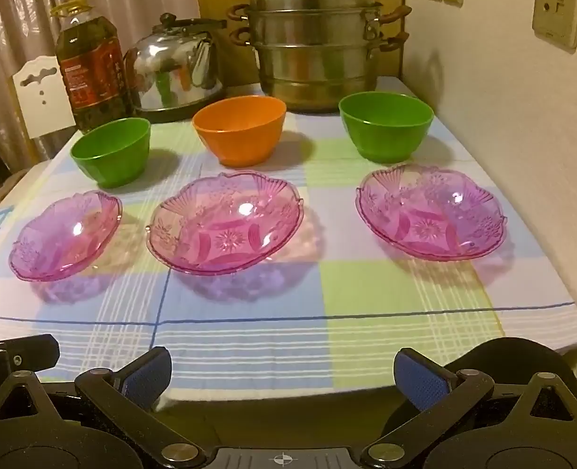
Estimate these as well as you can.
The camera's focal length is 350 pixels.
From the lens, point (x=42, y=290) is about 379 millimeters away.
From the lens, point (x=495, y=95) is about 455 millimeters away.
From the lens, point (x=302, y=302) is about 345 millimeters away.
From the lens, point (x=360, y=148) is about 534 millimeters away.
From the lens, point (x=299, y=263) is about 386 millimeters away.
From the lens, point (x=263, y=75) is about 698 millimeters away.
The image puts point (x=399, y=345) at a depth of 297 millimeters.
distance from point (x=399, y=345) to point (x=495, y=95) is roughly 427 millimeters
